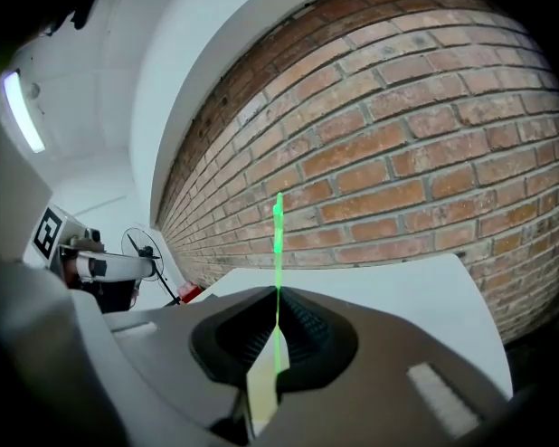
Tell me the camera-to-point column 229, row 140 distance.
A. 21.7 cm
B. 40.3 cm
B. 40.3 cm
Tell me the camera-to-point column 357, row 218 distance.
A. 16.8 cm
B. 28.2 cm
B. 28.2 cm
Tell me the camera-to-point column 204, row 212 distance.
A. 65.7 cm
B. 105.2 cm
A. 65.7 cm
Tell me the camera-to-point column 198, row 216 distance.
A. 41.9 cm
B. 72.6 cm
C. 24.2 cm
B. 72.6 cm
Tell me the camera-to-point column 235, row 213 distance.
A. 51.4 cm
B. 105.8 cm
A. 51.4 cm
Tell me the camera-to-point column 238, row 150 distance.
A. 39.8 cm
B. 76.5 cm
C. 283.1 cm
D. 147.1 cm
A. 39.8 cm
